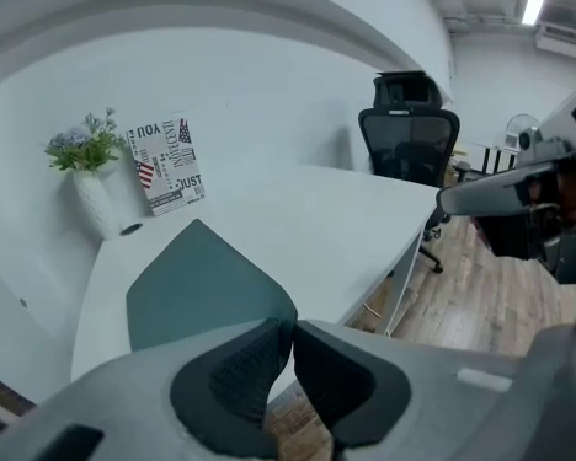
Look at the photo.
Query: Measure how far the surface at <300, 255> and the surface at <353, 183> are from each other. Give it in cm. Digits only.
Result: 35.6
Query: Measure how far the surface at <373, 314> and the surface at <251, 114> are from each other. Give it in cm. Digits only.
Result: 112.5
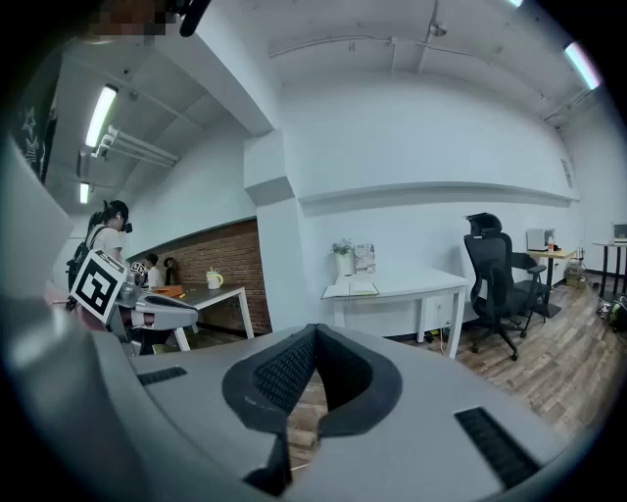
Query: Measure how far the notebook located at <351, 288> and the surface at <327, 135> are from each other. Give it in cm. Digits only.
Result: 132.5
Query: Measure how far the surface at <215, 201> and the surface at <423, 240> are from each other. Give it in cm. Digits only.
Result: 225.3
